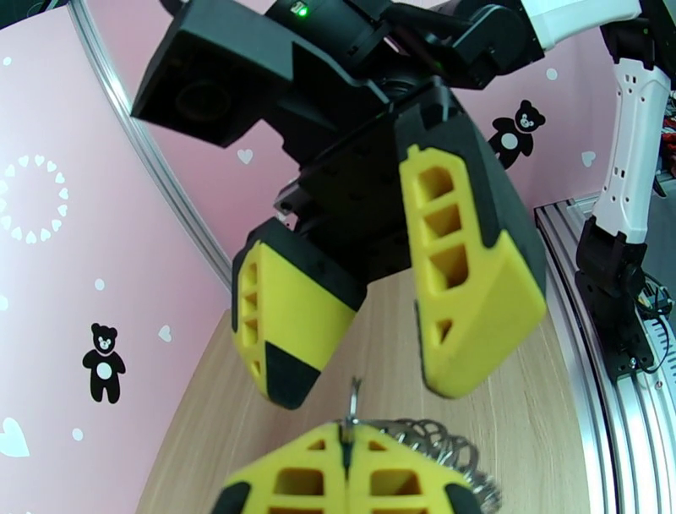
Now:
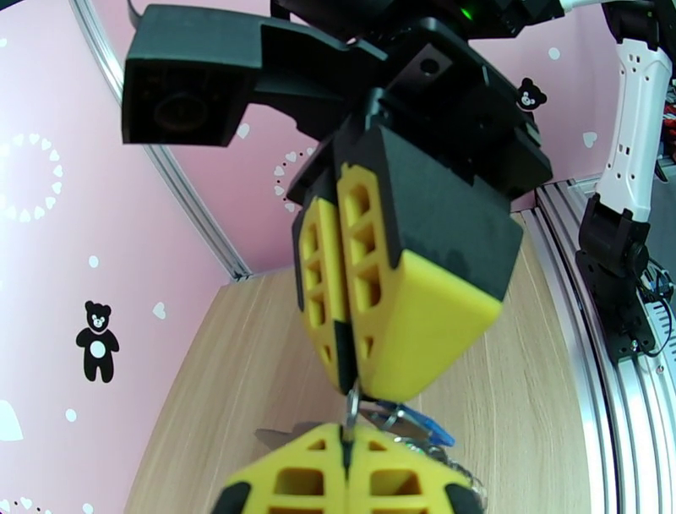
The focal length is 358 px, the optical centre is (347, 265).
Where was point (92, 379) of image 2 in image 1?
[99, 399]
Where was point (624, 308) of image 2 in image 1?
[623, 327]
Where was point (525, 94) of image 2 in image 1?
[523, 116]
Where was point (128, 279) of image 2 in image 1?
[133, 302]
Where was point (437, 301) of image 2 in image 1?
moved
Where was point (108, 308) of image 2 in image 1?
[114, 330]
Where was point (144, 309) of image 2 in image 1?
[150, 332]
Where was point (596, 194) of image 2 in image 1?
[593, 217]
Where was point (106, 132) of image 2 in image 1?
[111, 155]
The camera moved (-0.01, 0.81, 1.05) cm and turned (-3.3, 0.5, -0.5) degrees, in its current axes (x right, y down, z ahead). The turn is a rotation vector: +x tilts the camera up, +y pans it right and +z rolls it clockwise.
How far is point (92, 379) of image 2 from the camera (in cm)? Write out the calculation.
Match in image 1: (99, 399)
Lens distortion: too large to triangulate
Estimated depth ≈ 47.2 cm
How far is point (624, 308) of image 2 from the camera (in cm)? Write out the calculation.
Match in image 1: (623, 327)
Lens distortion: too large to triangulate
Estimated depth ≈ 34.1 cm
